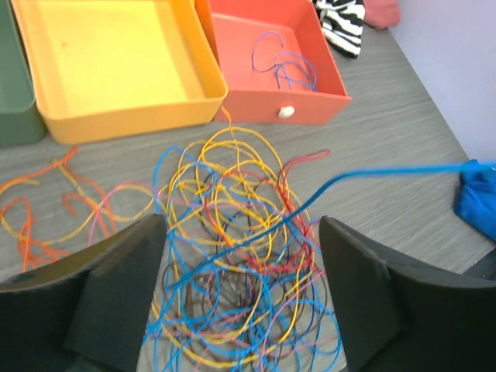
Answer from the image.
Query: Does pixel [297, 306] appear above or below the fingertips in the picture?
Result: Below
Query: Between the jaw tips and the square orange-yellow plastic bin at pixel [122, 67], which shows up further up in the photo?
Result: The square orange-yellow plastic bin at pixel [122, 67]
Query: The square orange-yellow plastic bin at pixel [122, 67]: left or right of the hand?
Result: Left
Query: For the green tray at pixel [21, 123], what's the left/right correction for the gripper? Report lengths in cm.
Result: Left 20 cm
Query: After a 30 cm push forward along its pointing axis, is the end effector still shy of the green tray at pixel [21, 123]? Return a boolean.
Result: False
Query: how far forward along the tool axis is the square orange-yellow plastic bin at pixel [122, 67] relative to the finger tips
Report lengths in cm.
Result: 26 cm
